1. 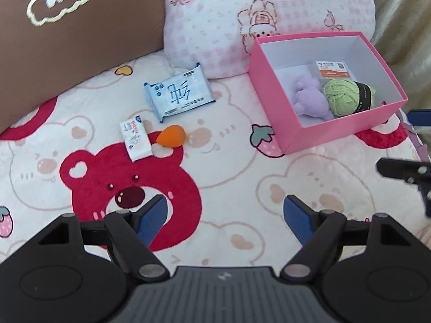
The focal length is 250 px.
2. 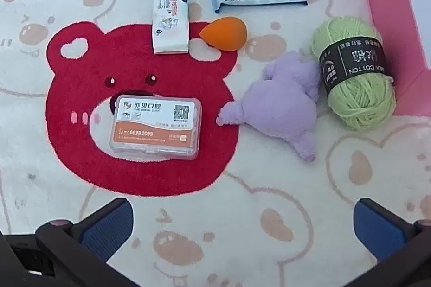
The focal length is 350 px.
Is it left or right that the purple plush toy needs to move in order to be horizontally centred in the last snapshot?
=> left
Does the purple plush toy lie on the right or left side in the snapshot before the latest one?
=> right
